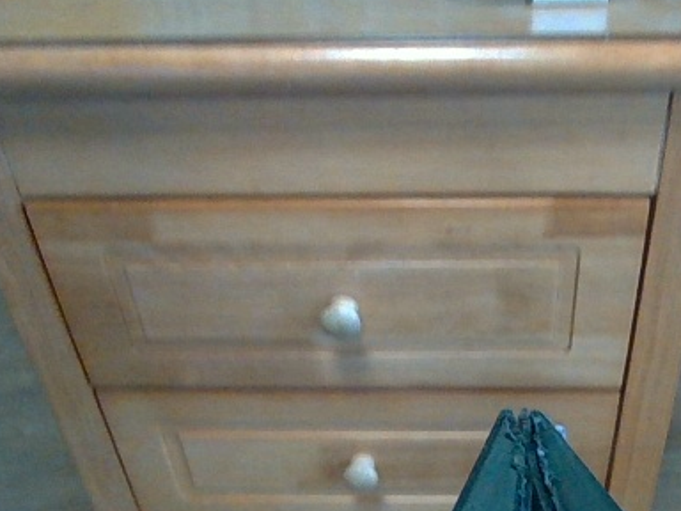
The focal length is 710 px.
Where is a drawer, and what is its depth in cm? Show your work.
Pixel: (474, 291)
Edge pixels: (57, 293), (635, 293)
Apparent size = 635 - 57 = 578 px
True size ≈ 36.5 cm
Distance = focal length * true size / apparent size = 710 * 36.5 / 578 = 44.8 cm
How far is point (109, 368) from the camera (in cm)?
48.2
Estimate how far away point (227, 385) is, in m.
0.49
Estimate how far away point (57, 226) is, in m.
0.42
